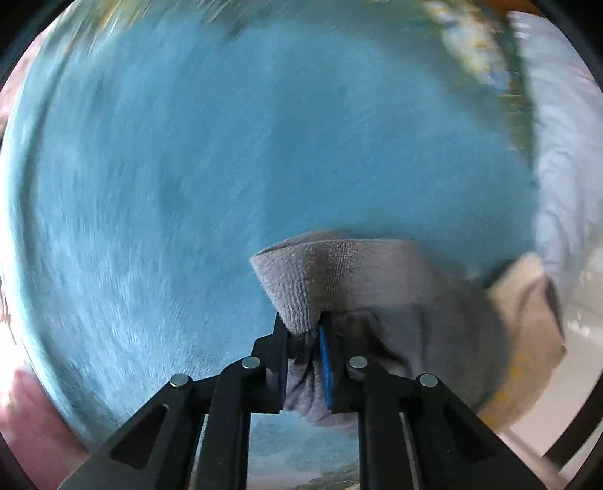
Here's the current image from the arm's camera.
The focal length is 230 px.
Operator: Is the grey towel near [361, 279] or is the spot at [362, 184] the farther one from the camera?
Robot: My answer is the spot at [362, 184].
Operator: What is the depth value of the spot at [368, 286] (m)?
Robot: I'd say 0.134 m.
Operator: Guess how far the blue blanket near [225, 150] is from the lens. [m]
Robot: Approximately 0.127 m.
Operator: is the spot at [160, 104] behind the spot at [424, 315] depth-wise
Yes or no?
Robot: no
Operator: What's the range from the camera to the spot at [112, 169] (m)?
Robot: Approximately 0.105 m.
